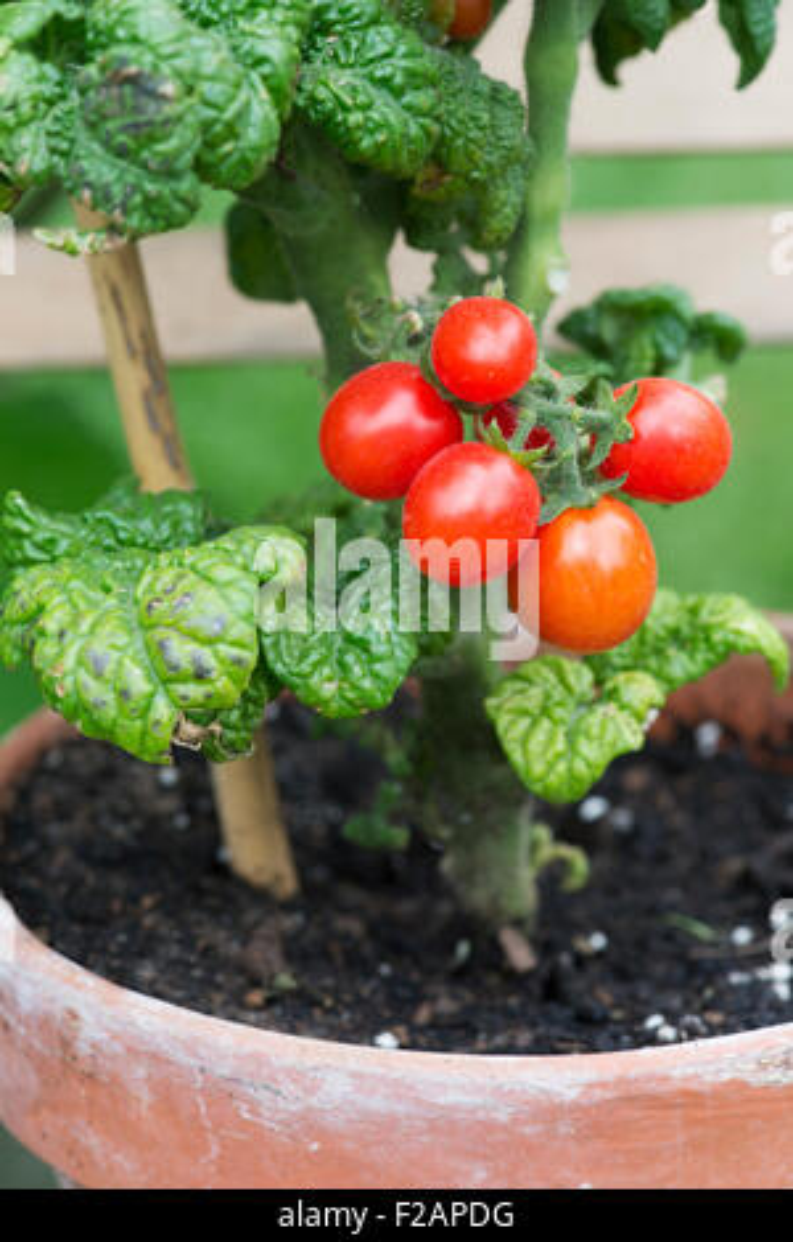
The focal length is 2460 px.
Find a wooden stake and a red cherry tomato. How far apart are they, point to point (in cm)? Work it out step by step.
Wooden stake: at (165, 474), depth ≈ 55.3 cm
Red cherry tomato: at (593, 577), depth ≈ 45.2 cm
Gap across the image ≈ 9.2 cm
Depth gap = 55.3 − 45.2 = 10.1 cm
Total distance = √(gap across the image² + depth gap²) = √(9.2² + 10.1²) = 13.7 cm
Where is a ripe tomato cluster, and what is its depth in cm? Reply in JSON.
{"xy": [506, 492], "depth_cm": 43.8}
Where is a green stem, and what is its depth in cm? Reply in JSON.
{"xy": [474, 791], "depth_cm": 55.7}
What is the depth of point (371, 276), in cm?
50.7
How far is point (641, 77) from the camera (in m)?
0.688
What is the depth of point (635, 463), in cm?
46.3
